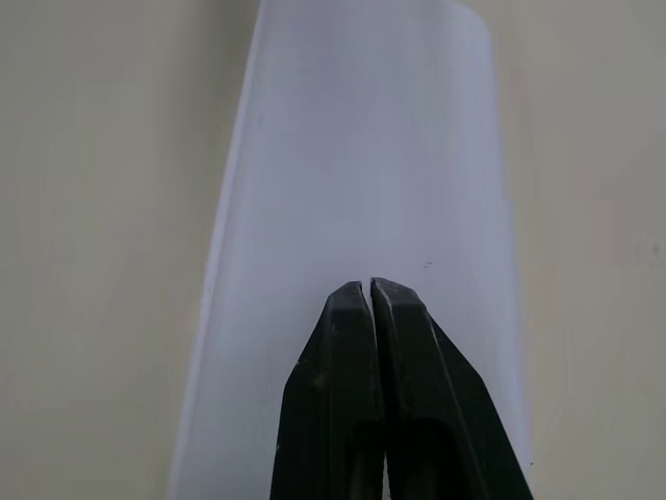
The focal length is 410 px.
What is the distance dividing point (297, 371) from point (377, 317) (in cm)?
2.0

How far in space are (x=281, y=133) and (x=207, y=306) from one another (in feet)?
0.17

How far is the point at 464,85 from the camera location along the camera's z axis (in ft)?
0.49

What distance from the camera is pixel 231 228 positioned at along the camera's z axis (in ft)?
0.35

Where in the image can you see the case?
[364,156]

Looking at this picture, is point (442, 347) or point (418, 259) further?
point (418, 259)

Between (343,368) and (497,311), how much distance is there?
0.08m

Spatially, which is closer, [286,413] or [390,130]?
[286,413]

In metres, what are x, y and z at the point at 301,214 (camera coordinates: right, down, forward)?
(-0.007, -0.010, 0.111)

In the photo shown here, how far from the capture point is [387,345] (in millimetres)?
70

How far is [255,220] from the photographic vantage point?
0.348 ft

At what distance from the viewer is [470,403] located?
0.06 m

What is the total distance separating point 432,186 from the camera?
0.13 meters

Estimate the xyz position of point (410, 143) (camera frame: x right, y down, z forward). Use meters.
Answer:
(0.027, -0.035, 0.134)

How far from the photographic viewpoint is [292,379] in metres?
0.07

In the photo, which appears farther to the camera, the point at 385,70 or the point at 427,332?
the point at 385,70

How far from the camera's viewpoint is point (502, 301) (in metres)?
0.13
